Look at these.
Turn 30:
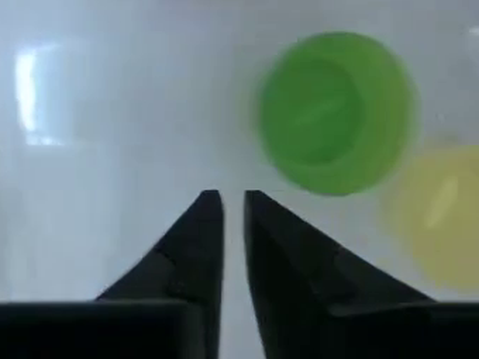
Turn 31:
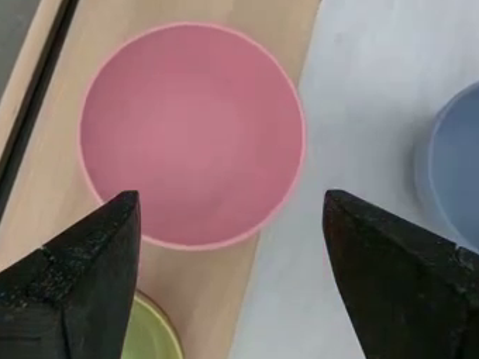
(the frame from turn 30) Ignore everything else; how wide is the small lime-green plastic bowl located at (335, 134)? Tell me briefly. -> Probably around 13.4 cm.
